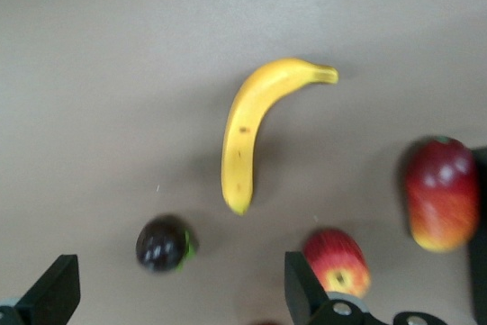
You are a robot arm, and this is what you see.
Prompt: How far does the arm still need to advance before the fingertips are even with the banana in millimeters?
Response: 191 mm

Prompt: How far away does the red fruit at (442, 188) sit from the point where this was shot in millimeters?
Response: 327 mm

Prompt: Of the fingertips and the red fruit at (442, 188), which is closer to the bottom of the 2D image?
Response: the fingertips

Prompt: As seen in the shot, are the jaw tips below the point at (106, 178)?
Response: yes

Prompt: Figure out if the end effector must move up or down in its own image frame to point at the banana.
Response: up

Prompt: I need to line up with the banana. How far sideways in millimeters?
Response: right by 80 mm

